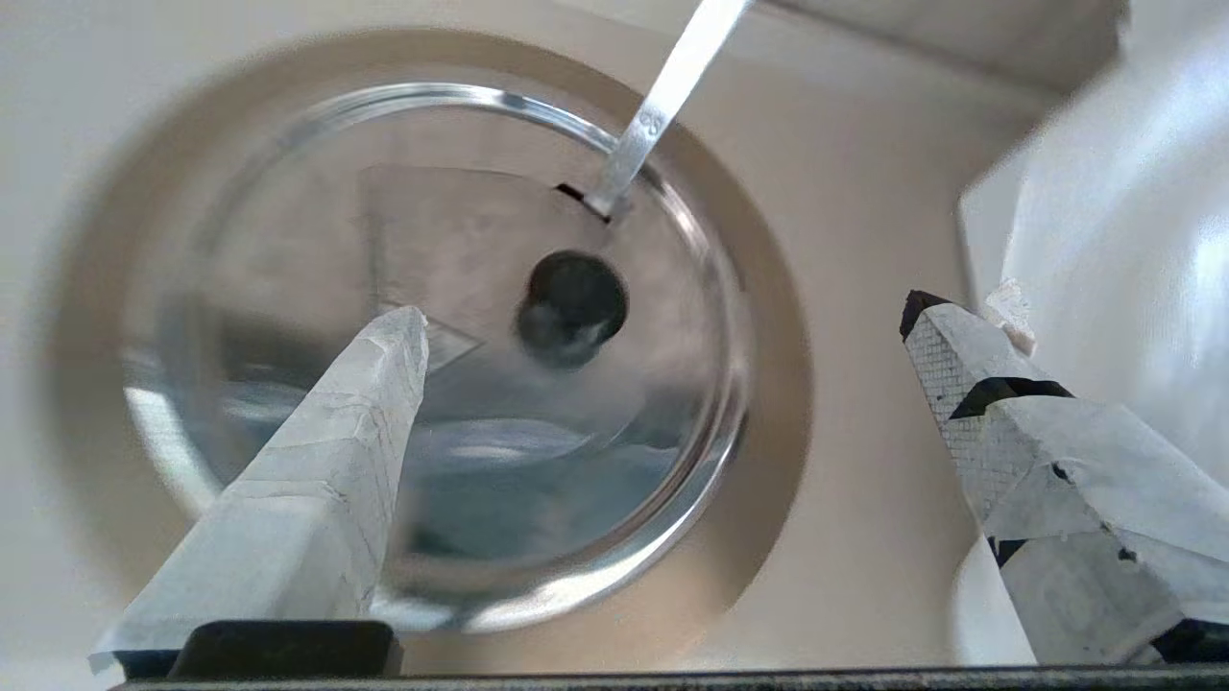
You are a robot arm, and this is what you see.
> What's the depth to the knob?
0.256m
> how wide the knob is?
0.041m
